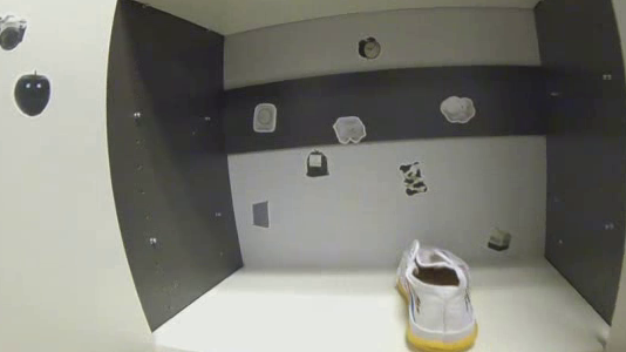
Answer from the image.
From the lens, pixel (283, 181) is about 59.1 centimeters away.
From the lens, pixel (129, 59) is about 38.4 centimeters away.
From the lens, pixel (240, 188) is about 61.4 centimeters away.
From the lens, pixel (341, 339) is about 33.9 centimeters away.
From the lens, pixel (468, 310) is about 28.2 centimeters away.
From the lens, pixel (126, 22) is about 37.0 centimeters away.
